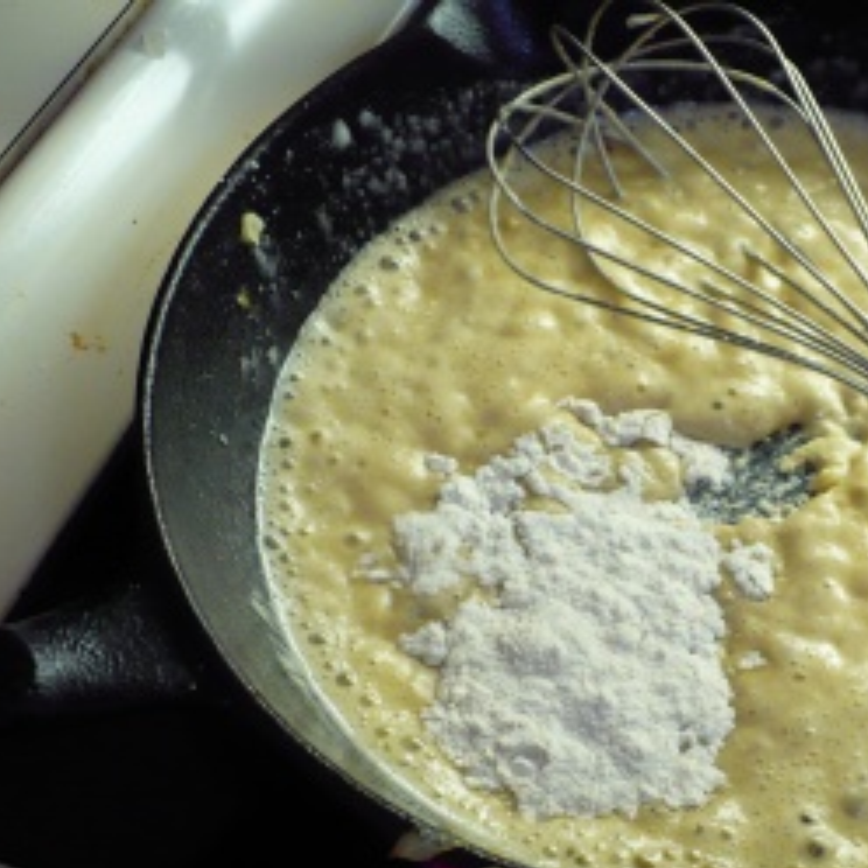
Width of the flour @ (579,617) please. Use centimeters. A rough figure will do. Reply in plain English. From the image, the width of the flour @ (579,617) is estimated at 8 cm.
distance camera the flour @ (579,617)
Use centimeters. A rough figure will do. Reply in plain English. Measured from the camera, the flour @ (579,617) is 60 cm away.
